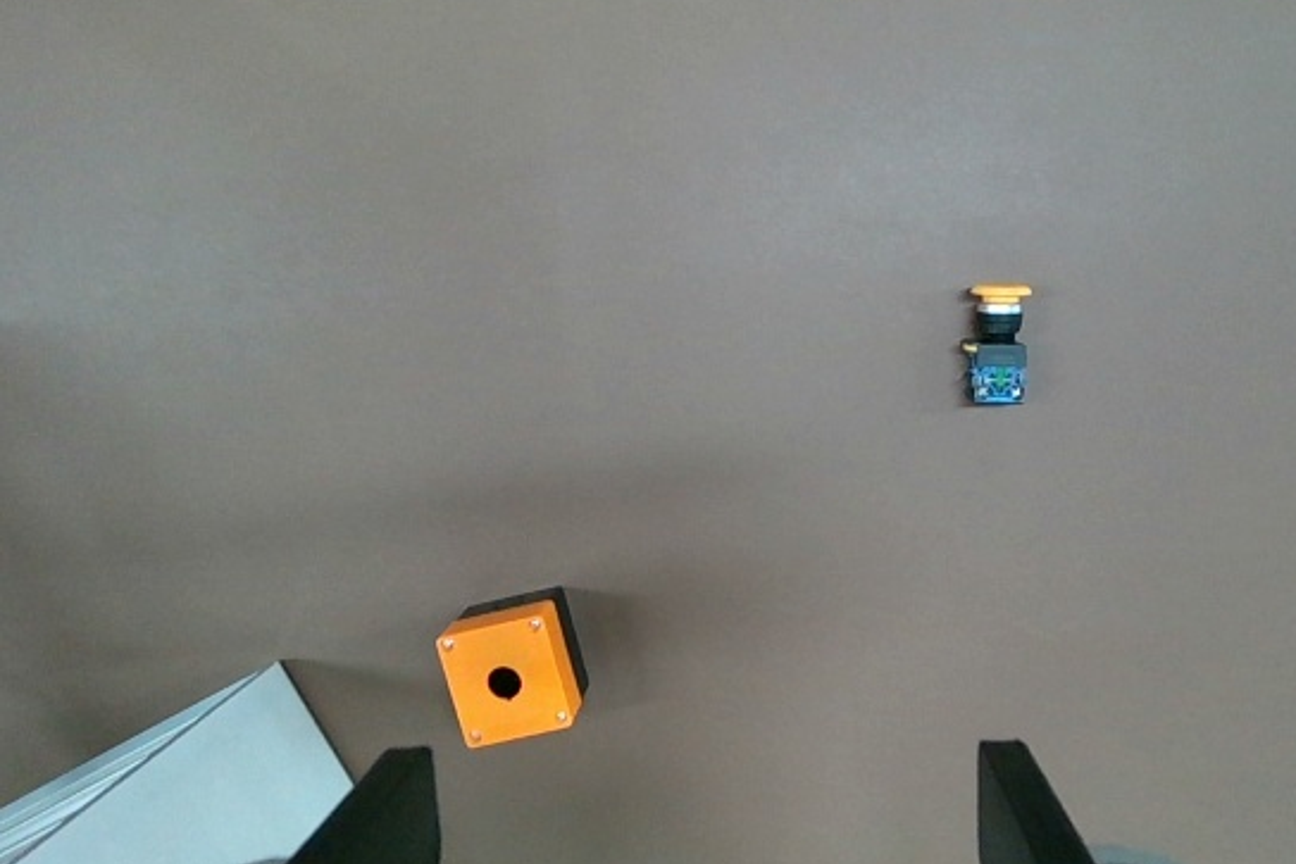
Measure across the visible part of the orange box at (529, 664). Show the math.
Actual span ≈ 8.6 cm
Opposite edges: (448, 685), (580, 652)
Apparent span = √((580 − 448)² + (685 − 652)²) = 136 px
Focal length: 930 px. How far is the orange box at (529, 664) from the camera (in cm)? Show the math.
Depth = focal length × actual span ÷ apparent span = 930 × 8.6 ÷ 136 = 58.8 cm
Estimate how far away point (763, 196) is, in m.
0.611
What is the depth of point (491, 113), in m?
0.602
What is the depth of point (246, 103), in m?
0.601
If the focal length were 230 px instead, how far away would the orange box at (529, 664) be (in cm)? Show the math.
Depth = focal length × actual span ÷ apparent span = 230 × 8.6 ÷ 136 = 14.5 cm
